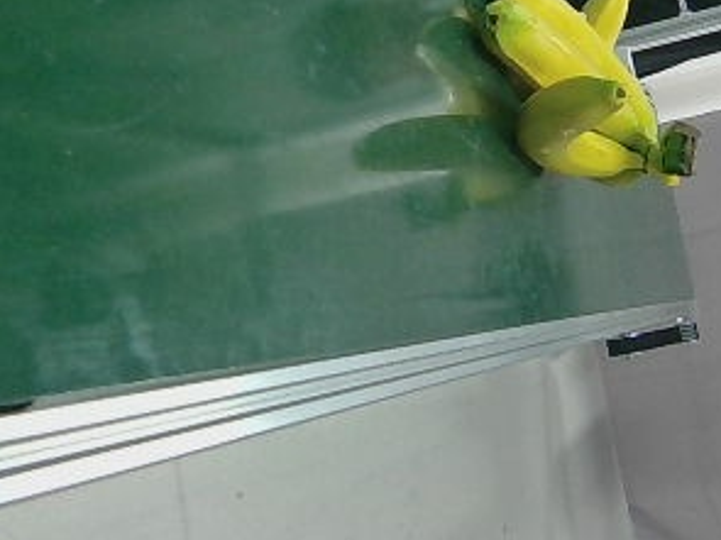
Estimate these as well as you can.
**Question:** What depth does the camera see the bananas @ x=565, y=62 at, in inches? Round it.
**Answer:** 30in

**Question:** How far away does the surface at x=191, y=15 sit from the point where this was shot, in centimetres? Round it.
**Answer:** 35cm

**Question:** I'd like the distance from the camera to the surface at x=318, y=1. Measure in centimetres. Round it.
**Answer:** 45cm

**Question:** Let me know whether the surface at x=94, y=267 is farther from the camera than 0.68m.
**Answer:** nope

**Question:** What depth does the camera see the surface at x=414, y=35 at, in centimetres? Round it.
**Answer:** 57cm

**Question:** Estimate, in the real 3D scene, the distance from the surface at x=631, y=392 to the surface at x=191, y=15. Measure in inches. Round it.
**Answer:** 57in

